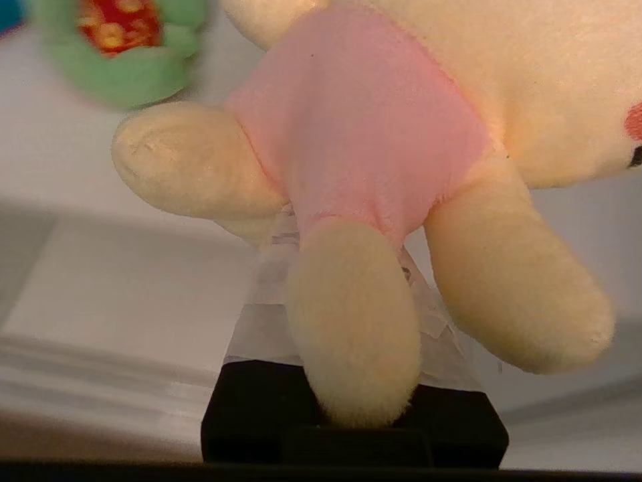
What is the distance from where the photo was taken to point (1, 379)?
0.617 meters

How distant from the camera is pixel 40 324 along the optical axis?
2.139 feet

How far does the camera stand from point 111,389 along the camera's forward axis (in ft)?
2.101

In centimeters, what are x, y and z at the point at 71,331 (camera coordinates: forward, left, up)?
(66.0, 40.1, -14.6)

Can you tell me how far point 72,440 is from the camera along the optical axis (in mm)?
629

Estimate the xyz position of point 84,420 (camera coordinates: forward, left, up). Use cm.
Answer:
(61.6, 35.5, -26.8)

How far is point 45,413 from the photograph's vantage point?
1.999 feet

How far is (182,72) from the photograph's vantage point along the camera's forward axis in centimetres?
30.0

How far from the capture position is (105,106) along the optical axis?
0.328m

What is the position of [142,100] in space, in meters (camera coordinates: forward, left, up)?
(0.294, 0.126, 0.099)

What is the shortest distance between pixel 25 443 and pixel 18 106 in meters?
0.574

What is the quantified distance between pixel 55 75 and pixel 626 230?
0.477 m

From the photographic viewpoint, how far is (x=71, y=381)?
635mm

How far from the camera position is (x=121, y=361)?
0.657 meters
